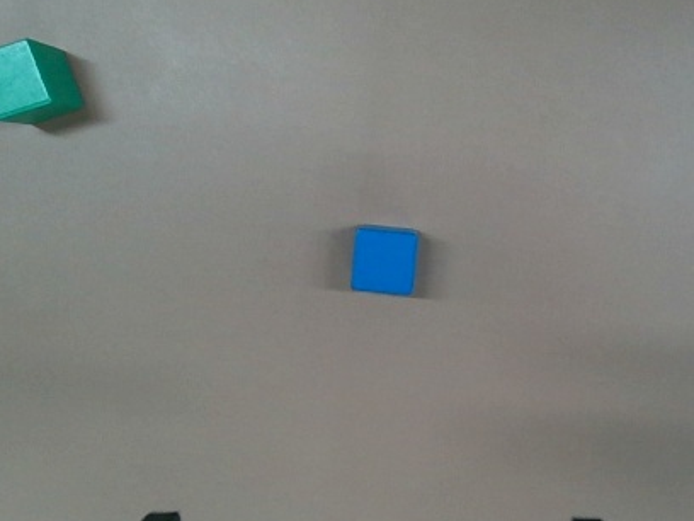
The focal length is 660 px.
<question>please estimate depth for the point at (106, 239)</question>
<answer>Depth: 59.8 centimeters.</answer>
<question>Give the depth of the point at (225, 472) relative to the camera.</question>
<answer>It's 61.7 centimeters away.</answer>
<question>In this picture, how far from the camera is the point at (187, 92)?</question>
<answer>The point at (187, 92) sits about 57.1 centimeters away.</answer>
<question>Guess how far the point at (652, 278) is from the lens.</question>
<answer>54.6 centimeters, roughly.</answer>
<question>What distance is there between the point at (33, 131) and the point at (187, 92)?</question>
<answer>Around 13.7 centimeters, point to point.</answer>
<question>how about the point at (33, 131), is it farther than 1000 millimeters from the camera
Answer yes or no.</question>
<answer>No</answer>
